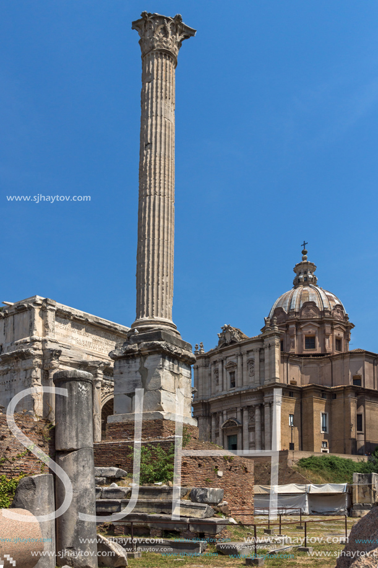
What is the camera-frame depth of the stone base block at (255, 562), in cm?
937.5
